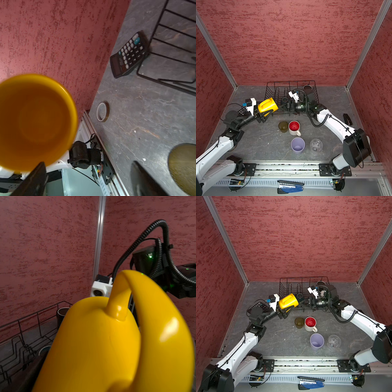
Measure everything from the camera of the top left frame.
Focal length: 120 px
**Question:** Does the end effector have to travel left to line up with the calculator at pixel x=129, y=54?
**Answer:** No

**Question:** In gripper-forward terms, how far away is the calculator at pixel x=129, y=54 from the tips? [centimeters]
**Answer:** About 40.6 centimeters, forward only.

